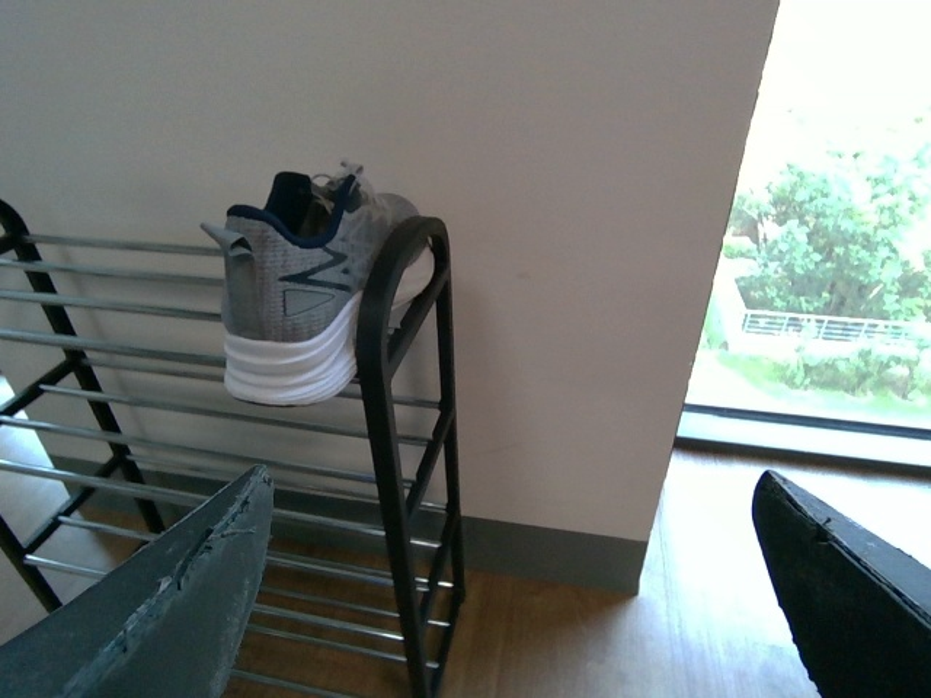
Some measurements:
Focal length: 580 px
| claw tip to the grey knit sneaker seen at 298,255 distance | 27.0cm |
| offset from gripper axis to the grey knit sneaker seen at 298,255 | left: 10.6cm, then down: 4.8cm |
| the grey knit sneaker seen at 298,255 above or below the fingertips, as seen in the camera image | above |
